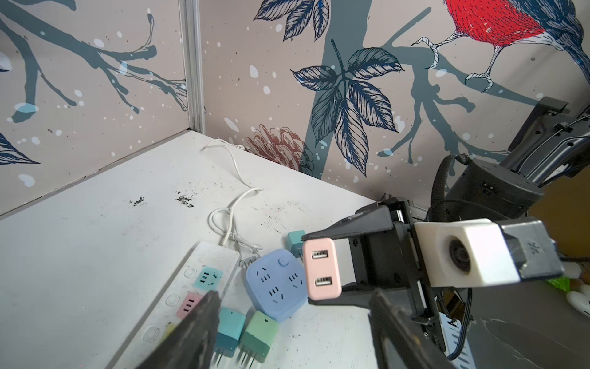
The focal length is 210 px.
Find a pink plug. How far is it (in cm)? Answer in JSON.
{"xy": [324, 287], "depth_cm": 15.2}
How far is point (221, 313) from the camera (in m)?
0.302
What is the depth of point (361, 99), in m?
0.565
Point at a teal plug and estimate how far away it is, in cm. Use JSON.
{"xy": [232, 320], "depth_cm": 29.7}
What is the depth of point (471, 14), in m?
0.420
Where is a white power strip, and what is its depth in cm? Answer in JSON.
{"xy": [207, 271], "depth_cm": 34.1}
